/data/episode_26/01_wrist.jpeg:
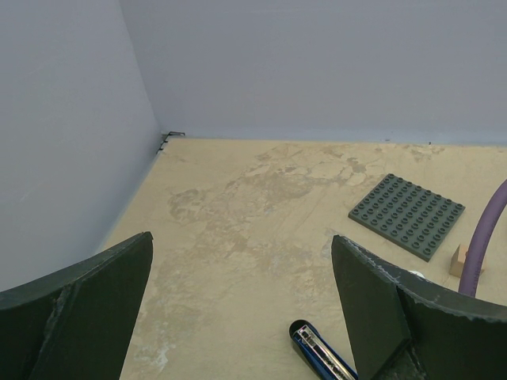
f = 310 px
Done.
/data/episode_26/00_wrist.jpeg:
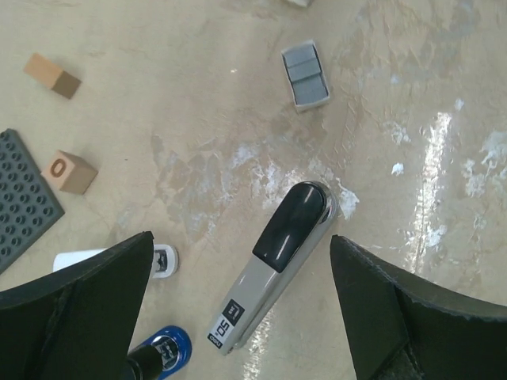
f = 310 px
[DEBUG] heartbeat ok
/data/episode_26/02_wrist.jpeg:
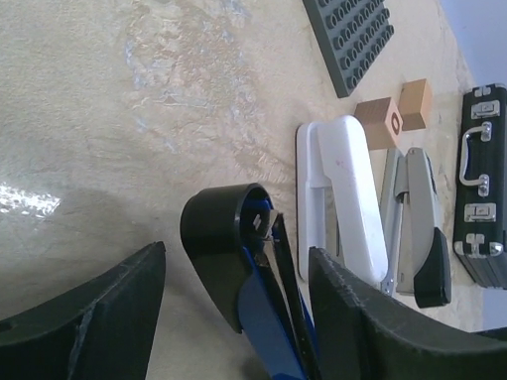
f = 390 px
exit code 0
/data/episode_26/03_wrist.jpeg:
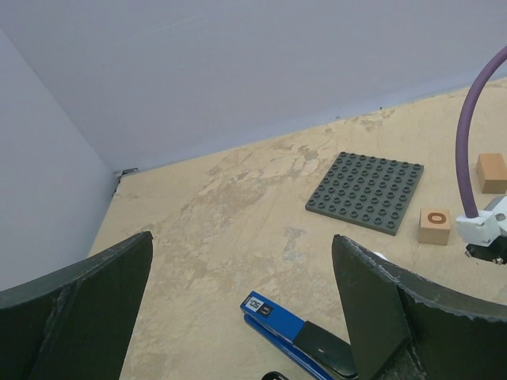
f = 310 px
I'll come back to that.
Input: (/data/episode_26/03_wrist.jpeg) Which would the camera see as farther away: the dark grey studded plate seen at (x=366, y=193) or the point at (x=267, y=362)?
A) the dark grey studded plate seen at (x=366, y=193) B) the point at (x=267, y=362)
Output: A
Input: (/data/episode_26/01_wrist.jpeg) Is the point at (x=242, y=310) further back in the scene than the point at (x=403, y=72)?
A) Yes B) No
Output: B
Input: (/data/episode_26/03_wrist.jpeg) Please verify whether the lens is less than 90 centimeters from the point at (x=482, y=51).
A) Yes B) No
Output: A
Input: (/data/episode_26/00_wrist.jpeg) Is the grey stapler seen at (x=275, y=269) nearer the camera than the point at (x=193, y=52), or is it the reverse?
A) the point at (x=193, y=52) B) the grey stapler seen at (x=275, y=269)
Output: B
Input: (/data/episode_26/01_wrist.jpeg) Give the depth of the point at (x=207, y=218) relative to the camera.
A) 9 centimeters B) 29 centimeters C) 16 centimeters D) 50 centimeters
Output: D
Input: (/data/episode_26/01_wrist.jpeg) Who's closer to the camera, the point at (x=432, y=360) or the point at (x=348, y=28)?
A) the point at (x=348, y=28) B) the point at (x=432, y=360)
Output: B
